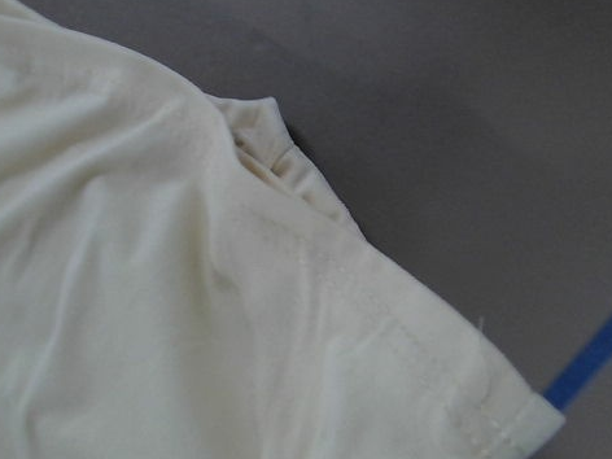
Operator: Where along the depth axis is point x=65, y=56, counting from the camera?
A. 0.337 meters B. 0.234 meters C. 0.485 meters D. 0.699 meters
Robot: B. 0.234 meters
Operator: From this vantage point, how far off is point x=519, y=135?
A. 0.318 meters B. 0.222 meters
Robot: B. 0.222 meters
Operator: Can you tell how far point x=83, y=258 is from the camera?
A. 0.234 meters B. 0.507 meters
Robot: A. 0.234 meters
